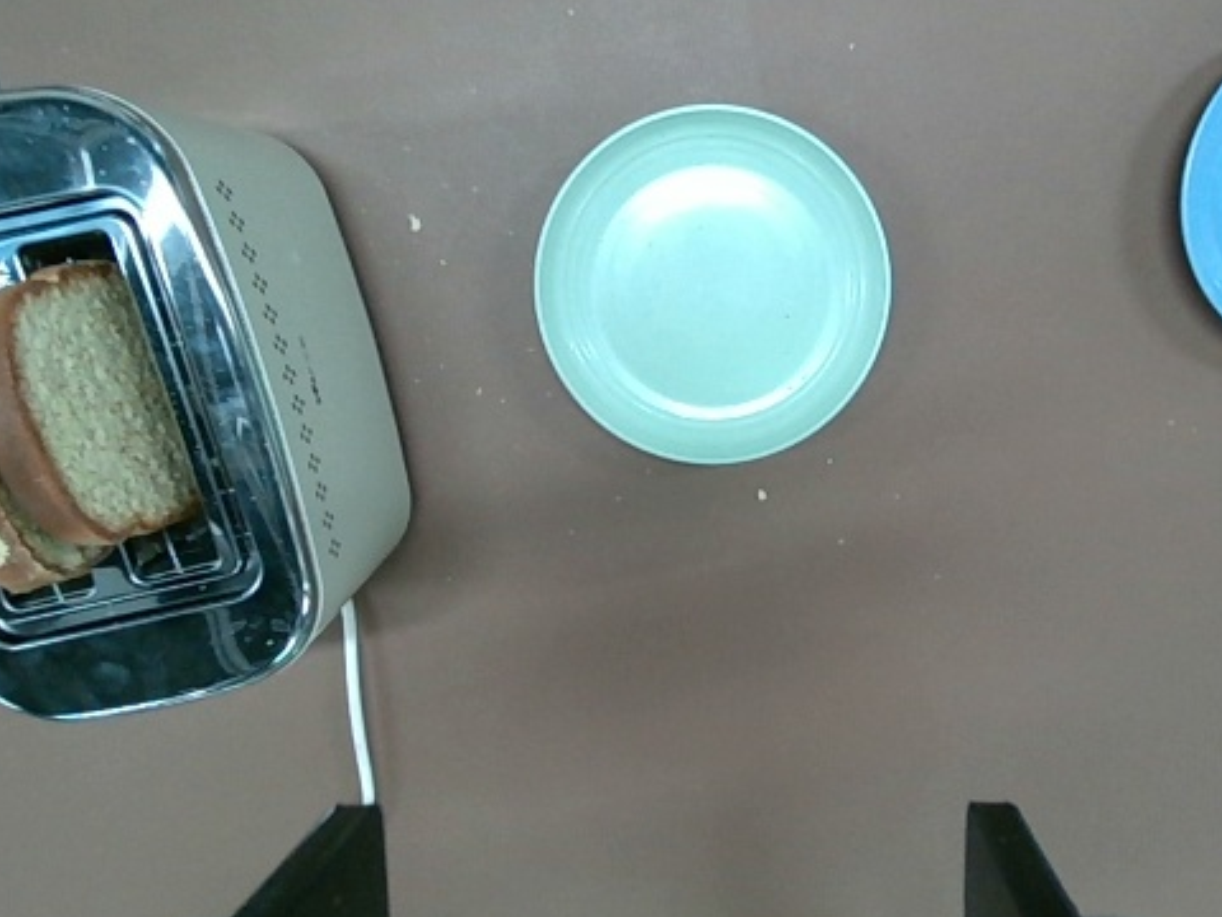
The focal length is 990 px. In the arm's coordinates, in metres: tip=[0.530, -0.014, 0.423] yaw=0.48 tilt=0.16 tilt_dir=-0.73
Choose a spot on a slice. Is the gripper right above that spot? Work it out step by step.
Slice: pixel (67, 396)
Where the gripper would land: (681, 388)
Error right in the picture ≈ -0.223 m
Error up in the picture ≈ 0.039 m
Picture right, in the arm's axes = (cos(yaw), sin(yaw)) = (cos(0.48), sin(0.48)) = (0.887, 0.462)
Picture up, in the arm's axes = (-sin(yaw), cos(yaw)) = (-0.462, 0.887)
Move = error right × picture right + error up × picture up = -0.223 × (0.887, 0.462) + 0.039 × (-0.462, 0.887) = (-0.216, -0.068) m
Target = tip + move = (0.530, -0.014) + (-0.216, -0.068) = (0.314, -0.082) m
Distance to move = √((-0.216)² + (-0.068)²) = 0.226 m
Lined up (within 0.02 m)? 0.226 ≥ 0.02, so no
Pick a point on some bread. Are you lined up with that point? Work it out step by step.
Bread: pixel (16, 556)
Where the gripper would land: (681, 388)
Error right in the picture ≈ -0.244 m
Error up in the picture ≈ -0.017 m
Picture right, in the arm's axes = (cos(yaw), sin(yaw)) = (cos(0.48), sin(0.48)) = (0.887, 0.462)
Picture up, in the arm's axes = (-sin(yaw), cos(yaw)) = (-0.462, 0.887)
Move = error right × picture right + error up × picture up = -0.244 × (0.887, 0.462) + (-0.017) × (-0.462, 0.887) = (-0.209, -0.128) m
Target = tip + move = (0.530, -0.014) + (-0.209, -0.128) = (0.321, -0.142) m
Distance to move = √((-0.209)² + (-0.128)²) = 0.245 m
Lined up (within 0.02 m)? 0.245 ≥ 0.02, so no
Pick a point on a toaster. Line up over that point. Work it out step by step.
Toaster: pixel (215, 222)
Where the gripper would land: (681, 388)
Error right in the picture ≈ -0.180 m
Error up in the picture ≈ 0.100 m
Picture right, in the arm's axes = (cos(yaw), sin(yaw)) = (cos(0.48), sin(0.48)) = (0.887, 0.462)
Picture up, in the arm's axes = (-sin(yaw), cos(yaw)) = (-0.462, 0.887)
Move = error right × picture right + error up × picture up = -0.180 × (0.887, 0.462) + 0.100 × (-0.462, 0.887) = (-0.206, 0.006) m
Target = tip + move = (0.530, -0.014) + (-0.206, 0.006) = (0.324, -0.008) m
Distance to move = √((-0.206)² + 0.006²) = 0.206 m
Lined up before moving (within 0.02 m)? 0.206 ≥ 0.02, so no
